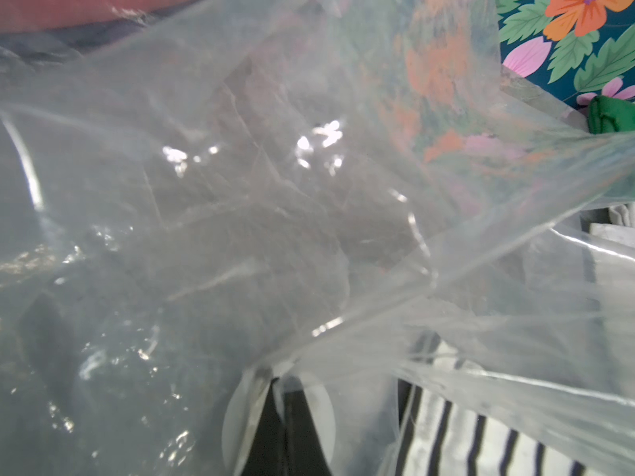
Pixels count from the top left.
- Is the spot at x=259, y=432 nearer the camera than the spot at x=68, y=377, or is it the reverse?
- the spot at x=259, y=432
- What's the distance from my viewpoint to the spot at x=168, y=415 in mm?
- 114 millimeters
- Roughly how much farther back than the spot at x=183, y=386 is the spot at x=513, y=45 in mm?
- 235 millimeters
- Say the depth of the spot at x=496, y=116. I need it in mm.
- 314 millimeters
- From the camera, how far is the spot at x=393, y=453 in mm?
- 146 millimeters
